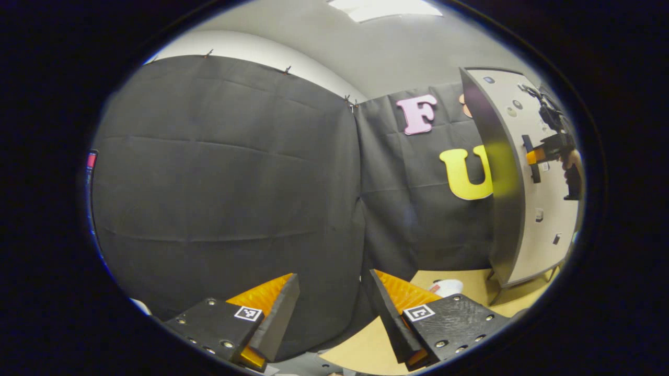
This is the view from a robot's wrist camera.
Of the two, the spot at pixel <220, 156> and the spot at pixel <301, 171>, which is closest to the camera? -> the spot at pixel <220, 156>
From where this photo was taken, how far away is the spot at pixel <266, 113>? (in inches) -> about 27.7 in
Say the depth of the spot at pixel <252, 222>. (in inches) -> about 23.2 in
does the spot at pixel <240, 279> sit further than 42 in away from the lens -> no
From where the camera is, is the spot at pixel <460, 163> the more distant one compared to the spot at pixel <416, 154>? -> no
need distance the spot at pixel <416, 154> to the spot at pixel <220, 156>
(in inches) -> about 41.9 in
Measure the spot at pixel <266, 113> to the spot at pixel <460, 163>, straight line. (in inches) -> about 43.8 in
